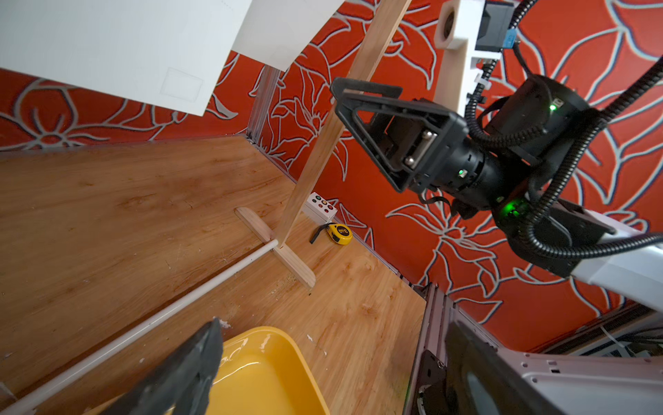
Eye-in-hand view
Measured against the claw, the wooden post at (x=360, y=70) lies right.
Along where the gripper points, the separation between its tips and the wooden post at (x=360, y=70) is 0.267 m.
